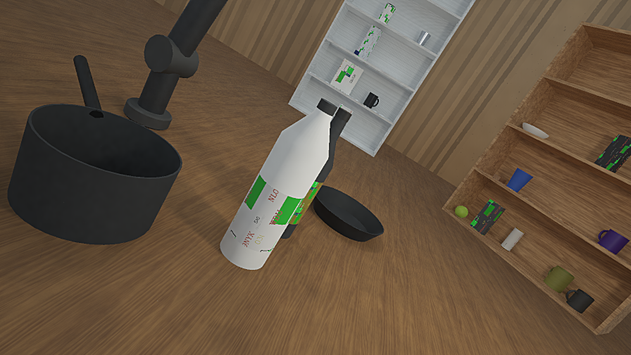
[INFO] camera-to-pan at 347,213 distance: 44.6 inches.
[INFO] estimated 3D distance, the pan at 347,213 to the bottle at 279,189: 23.5 inches.
[INFO] closer: the bottle at 279,189 or the pot at 82,188: The pot.
[INFO] the point at 268,244 distance from lens: 24.0 inches.
[INFO] point-to-point distance the point at 87,100–the point at 86,69: 3.7 inches.
[INFO] the point at 268,150 z-depth: 50.9 inches.
